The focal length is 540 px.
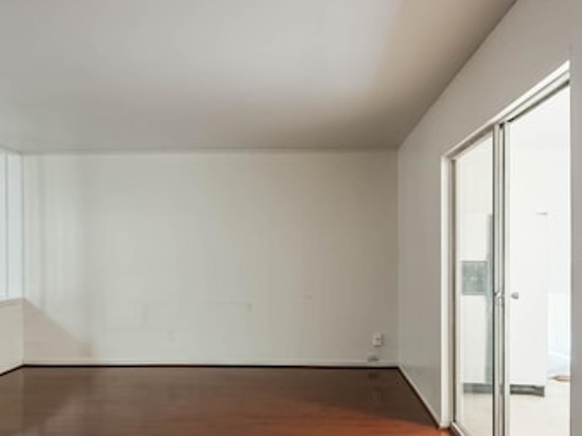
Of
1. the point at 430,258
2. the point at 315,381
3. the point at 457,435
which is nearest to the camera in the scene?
the point at 457,435

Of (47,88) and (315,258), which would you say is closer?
(47,88)

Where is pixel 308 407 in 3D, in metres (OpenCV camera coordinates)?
(0.15, 1.69, 4.65)

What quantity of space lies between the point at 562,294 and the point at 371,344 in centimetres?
233

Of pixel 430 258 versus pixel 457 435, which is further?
pixel 430 258

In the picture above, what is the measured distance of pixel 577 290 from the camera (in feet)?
6.30

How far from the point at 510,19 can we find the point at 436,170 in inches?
70.6

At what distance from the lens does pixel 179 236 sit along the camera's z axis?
6612 mm

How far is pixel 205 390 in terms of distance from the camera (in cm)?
531

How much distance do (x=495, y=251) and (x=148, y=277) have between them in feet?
15.3

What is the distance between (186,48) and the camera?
3.24 m

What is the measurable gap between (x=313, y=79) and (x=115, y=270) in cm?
397

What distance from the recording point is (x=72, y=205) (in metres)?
6.73

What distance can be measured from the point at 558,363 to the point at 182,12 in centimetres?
573

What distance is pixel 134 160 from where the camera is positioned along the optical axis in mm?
6711

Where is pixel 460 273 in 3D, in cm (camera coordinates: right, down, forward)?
(129, 43, 405)

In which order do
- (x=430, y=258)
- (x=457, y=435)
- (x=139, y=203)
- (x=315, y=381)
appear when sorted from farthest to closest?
(x=139, y=203) → (x=315, y=381) → (x=430, y=258) → (x=457, y=435)

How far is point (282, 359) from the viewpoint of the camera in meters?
6.44

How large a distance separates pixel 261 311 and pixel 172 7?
4.36m

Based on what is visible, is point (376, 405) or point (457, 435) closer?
point (457, 435)

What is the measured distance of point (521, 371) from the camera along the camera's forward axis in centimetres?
502

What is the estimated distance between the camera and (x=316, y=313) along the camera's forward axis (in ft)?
21.2

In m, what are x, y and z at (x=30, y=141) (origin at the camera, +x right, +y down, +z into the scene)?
(-2.86, -0.82, 6.03)
